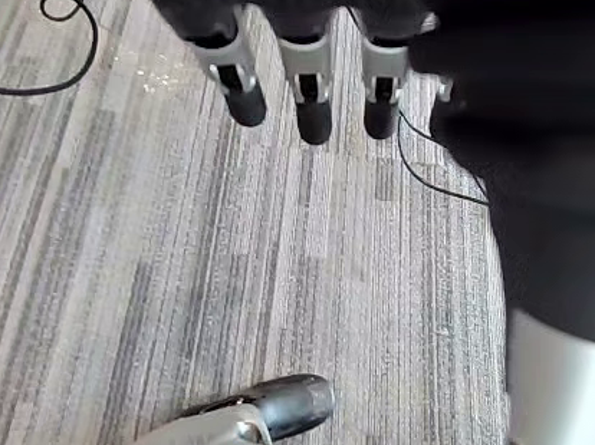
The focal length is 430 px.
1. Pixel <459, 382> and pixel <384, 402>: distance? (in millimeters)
106 mm
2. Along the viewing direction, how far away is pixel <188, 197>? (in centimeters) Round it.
64 cm
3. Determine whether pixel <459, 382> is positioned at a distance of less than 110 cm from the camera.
yep
